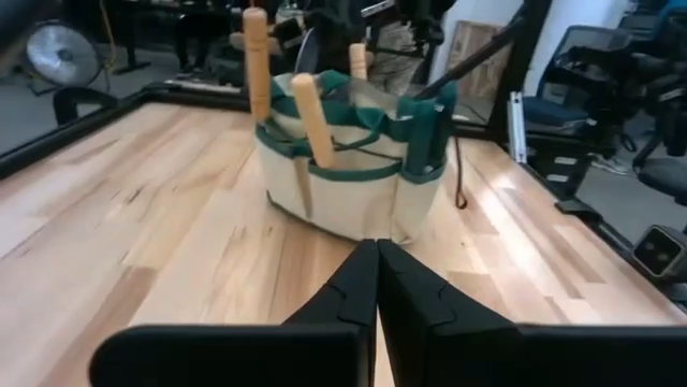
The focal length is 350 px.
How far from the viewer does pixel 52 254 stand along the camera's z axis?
0.305 m

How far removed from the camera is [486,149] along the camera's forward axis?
67.6cm

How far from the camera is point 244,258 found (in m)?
0.332

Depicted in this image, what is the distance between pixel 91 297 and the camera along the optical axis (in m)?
0.273

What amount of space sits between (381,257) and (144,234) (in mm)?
329

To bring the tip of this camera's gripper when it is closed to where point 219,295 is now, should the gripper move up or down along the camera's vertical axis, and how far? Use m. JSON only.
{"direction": "down", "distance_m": 0.064}

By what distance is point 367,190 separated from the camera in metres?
0.316

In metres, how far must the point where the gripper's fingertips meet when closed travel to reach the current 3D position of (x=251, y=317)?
0.203

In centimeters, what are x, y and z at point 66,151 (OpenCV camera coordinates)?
(-37.2, -6.1, 45.8)

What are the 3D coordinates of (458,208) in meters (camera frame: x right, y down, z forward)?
(0.151, 0.015, 0.465)

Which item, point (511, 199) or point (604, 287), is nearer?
point (604, 287)

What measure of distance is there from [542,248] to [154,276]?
41.3 centimetres

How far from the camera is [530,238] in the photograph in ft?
1.394

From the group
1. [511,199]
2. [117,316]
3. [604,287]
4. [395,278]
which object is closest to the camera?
[395,278]

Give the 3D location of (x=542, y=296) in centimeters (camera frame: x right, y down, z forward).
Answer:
(19.3, 9.7, 33.8)

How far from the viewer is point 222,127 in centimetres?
59.9

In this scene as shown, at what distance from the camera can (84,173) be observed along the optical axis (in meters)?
0.418

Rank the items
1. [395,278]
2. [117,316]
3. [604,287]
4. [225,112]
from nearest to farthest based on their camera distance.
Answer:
1. [395,278]
2. [117,316]
3. [604,287]
4. [225,112]

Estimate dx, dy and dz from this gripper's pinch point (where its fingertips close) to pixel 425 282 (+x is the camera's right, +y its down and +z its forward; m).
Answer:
(0.007, -0.001, -0.035)

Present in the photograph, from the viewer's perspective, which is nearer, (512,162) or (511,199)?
(511,199)

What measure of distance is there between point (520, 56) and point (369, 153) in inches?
21.28

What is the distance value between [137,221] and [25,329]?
0.133 metres

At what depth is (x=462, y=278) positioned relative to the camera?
1.133ft

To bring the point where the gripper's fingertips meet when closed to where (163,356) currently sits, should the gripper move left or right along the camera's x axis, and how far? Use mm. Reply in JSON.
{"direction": "left", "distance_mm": 29}

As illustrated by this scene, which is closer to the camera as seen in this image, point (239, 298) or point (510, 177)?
point (239, 298)

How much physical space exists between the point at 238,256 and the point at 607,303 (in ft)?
1.199

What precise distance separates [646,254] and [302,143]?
0.395m
